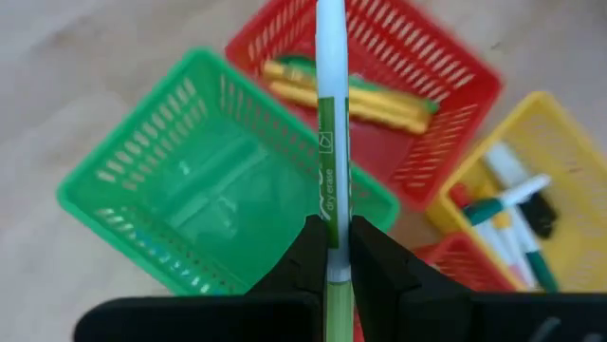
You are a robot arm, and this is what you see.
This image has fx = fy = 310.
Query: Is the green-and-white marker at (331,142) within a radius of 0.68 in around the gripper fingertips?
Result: No
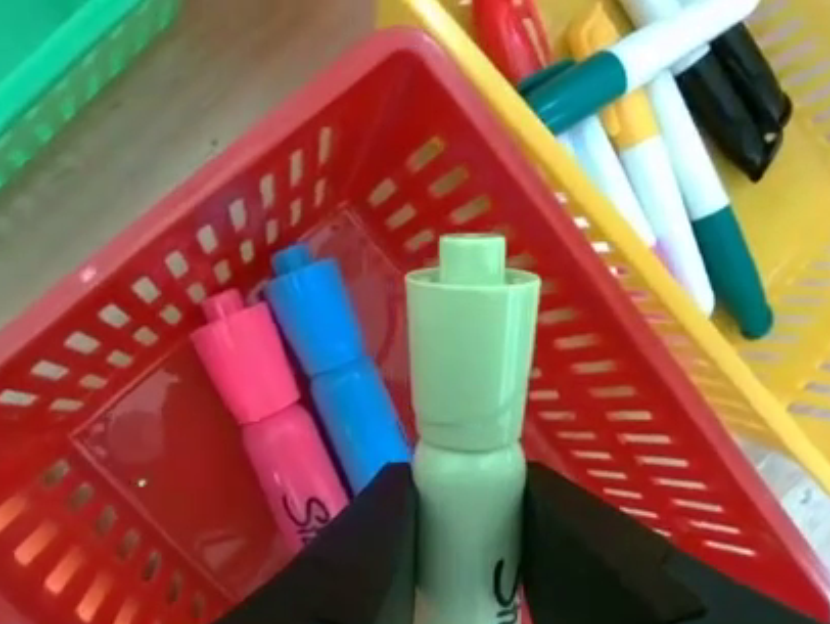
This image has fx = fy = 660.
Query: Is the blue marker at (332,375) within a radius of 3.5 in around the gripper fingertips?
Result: Yes
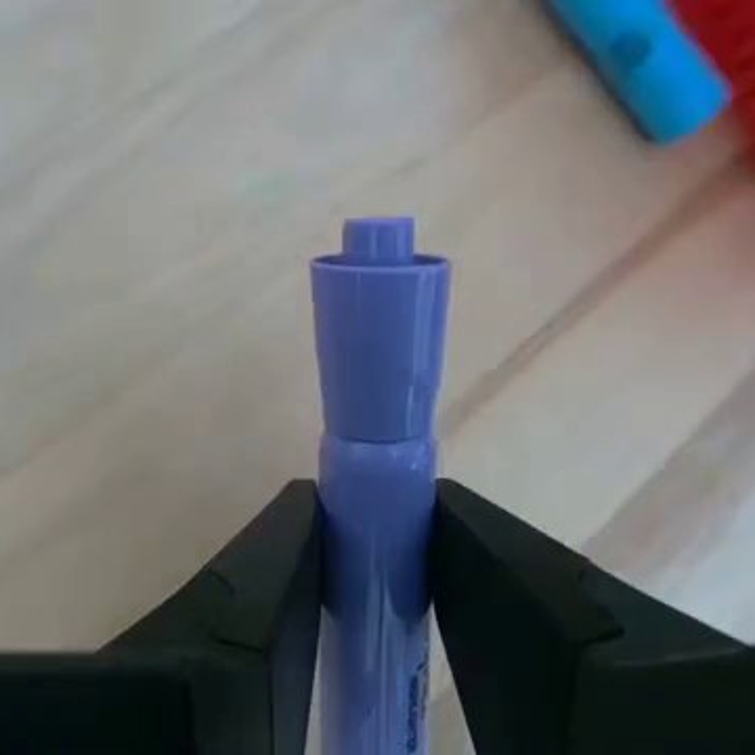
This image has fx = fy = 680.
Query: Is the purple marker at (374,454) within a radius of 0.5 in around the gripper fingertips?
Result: No
